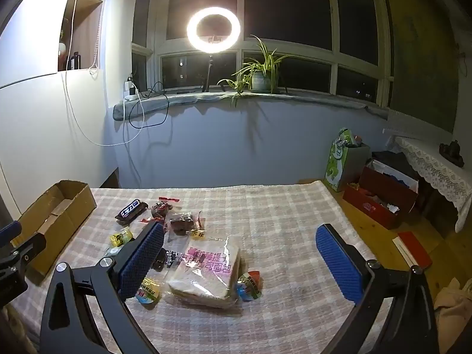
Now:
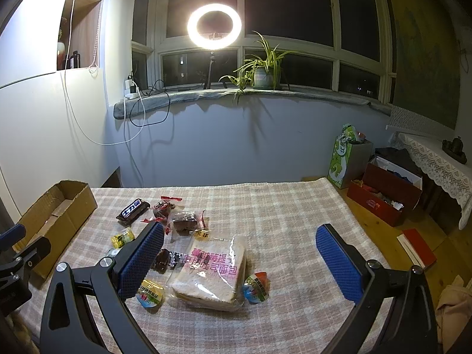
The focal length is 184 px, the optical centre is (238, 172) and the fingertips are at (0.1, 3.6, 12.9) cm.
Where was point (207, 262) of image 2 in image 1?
[202, 260]
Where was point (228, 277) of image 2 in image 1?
[222, 275]
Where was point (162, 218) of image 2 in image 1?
[160, 218]
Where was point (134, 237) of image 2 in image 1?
[132, 236]
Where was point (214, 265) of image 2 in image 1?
[209, 264]
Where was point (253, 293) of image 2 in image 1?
[246, 290]
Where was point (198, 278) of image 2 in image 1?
[193, 276]
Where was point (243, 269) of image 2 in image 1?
[237, 268]
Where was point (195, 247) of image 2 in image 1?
[191, 246]
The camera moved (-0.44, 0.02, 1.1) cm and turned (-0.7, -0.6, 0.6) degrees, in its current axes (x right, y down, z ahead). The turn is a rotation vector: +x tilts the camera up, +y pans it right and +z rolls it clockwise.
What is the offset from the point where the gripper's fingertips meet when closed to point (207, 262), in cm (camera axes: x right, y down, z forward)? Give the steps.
In image 1: (202, 260)
Lens distortion: too large to triangulate
Depth by eye: about 22.4 cm
Right of the camera: about -4.2 cm
Down from the camera: about 12.1 cm
From the fingertips = (right, down, depth) - fingertips = (-4.2, 12.1, 22.4) - (0.1, 3.6, 12.9) = (-4.3, 8.5, 9.5) cm
Between the fingers? no
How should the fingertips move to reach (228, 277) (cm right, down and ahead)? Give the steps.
In image 1: (222, 275)
Lens distortion: too large to triangulate
Depth by eye: about 20.3 cm
Right of the camera: about -1.2 cm
Down from the camera: about 13.3 cm
From the fingertips = (right, down, depth) - fingertips = (-1.2, 13.3, 20.3) - (0.1, 3.6, 12.9) = (-1.3, 9.7, 7.4) cm
Between the fingers? no
